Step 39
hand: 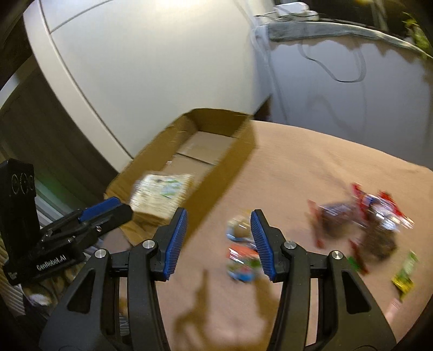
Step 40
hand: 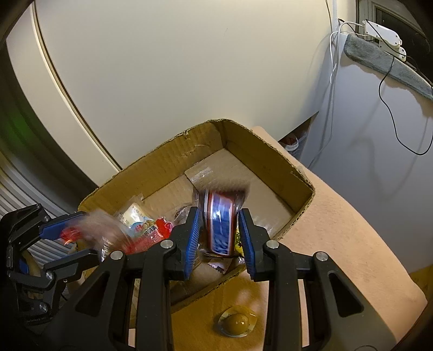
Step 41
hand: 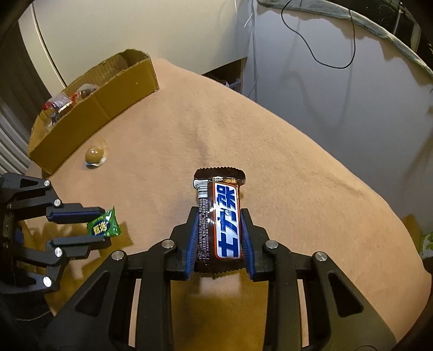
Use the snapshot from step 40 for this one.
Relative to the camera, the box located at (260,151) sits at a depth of 200 mm.
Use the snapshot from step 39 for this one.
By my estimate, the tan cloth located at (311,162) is 231 mm from the camera.
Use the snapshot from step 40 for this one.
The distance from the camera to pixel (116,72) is 129 mm.
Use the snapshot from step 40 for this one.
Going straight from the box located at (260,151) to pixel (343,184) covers 635 mm.
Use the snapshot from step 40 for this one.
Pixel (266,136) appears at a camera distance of 294 mm.
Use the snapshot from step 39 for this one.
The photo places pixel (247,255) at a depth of 166 mm.
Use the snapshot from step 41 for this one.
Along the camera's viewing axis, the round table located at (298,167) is 157 mm out.
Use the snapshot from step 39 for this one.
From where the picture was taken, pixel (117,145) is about 271 mm away.
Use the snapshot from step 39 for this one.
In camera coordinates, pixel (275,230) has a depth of 91 mm.
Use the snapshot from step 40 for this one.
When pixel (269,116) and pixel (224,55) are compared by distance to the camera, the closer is pixel (224,55).
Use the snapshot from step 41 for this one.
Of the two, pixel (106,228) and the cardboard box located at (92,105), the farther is the cardboard box located at (92,105).
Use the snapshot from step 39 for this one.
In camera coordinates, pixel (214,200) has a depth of 238 mm.
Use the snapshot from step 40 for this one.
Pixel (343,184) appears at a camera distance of 579 mm.
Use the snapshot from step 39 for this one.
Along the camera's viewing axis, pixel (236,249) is 174 mm out.
